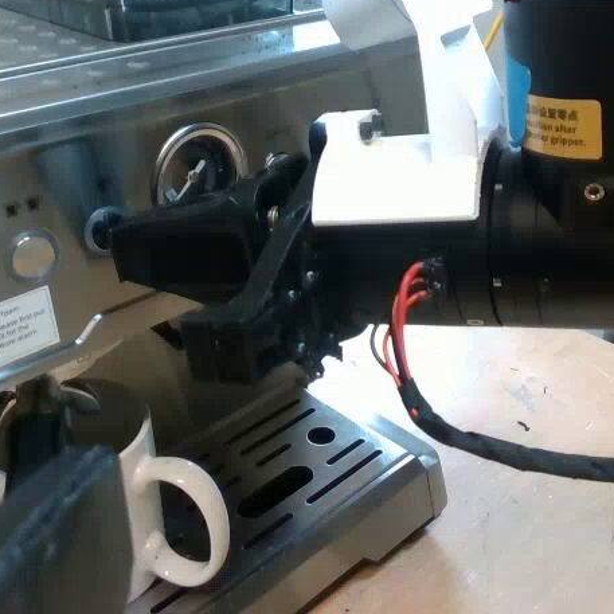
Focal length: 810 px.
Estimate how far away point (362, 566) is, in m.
0.516
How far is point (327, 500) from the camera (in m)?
0.484
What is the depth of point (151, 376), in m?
0.480
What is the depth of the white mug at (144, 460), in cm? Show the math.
Actual span ≈ 10.8 cm
Edge pixels: (118, 385), (189, 587)
Span in pixels = √((189 − 118)² + (587 − 385)²) = 214 px
Distance from the camera = focal length × actual span ÷ span in pixels = 810 × 10.8 ÷ 214 = 40.9 cm
